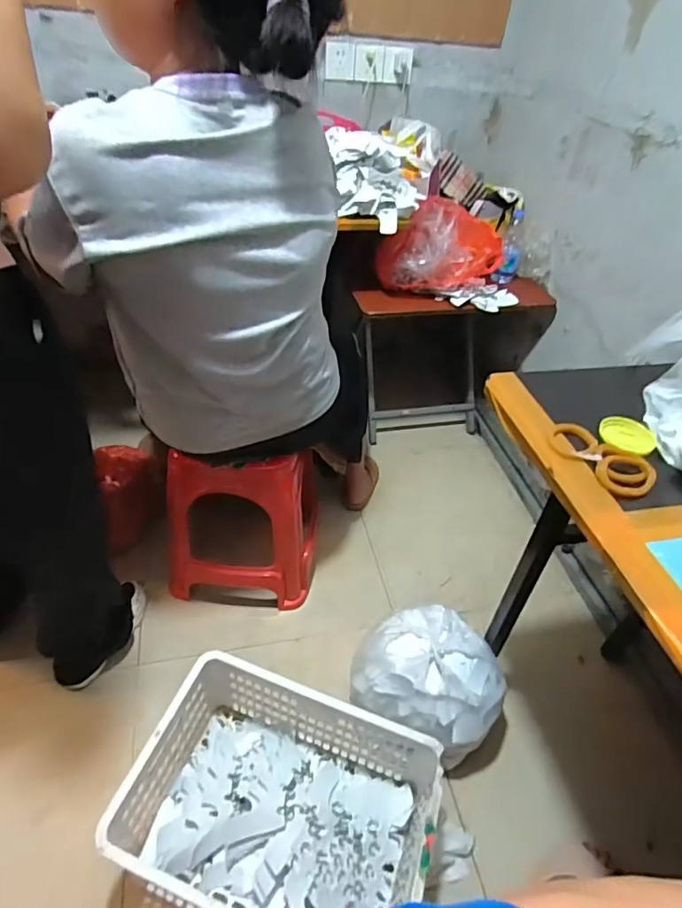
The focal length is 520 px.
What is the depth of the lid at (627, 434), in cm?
66.7
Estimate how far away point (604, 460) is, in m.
0.625
